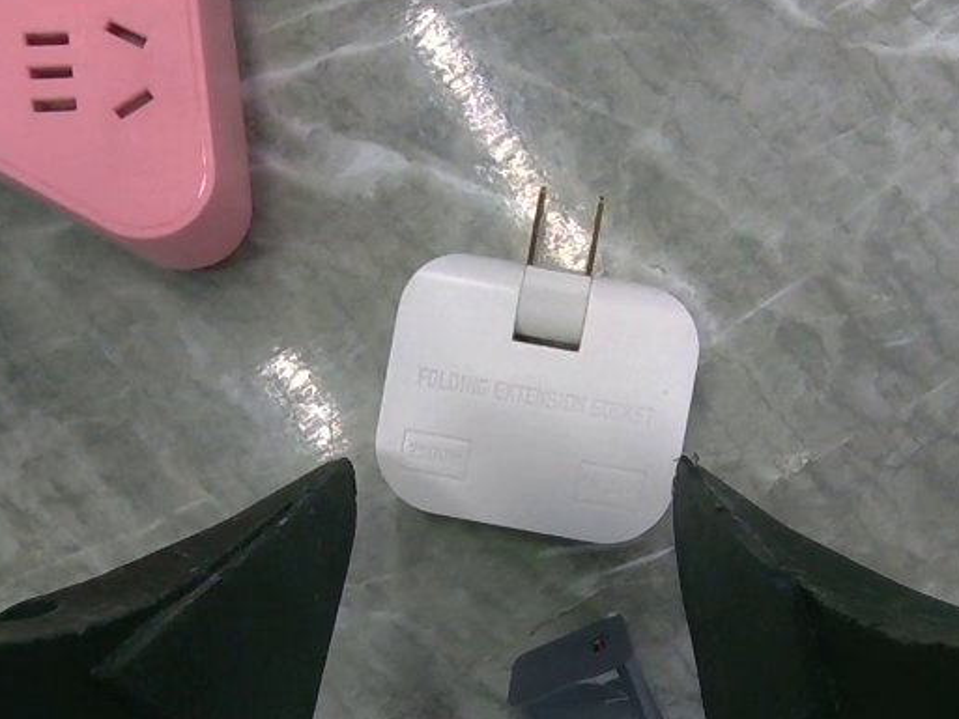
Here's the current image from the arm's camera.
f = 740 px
Sorting the pink socket block near column 83, row 66 and the white plug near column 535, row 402 by pixel row counted from the top, smallest first, which ends up first in the list: the pink socket block near column 83, row 66 or the white plug?

the pink socket block

Cutting a strip off one side of this photo to lose the white plug but keep the pink socket block near column 83, row 66, which side should I cut, left or right?

right

An arrow in the image starts at the white plug and ends at the pink socket block near column 83, row 66. Ignoring vertical movement, which way does it point, left or right?

left

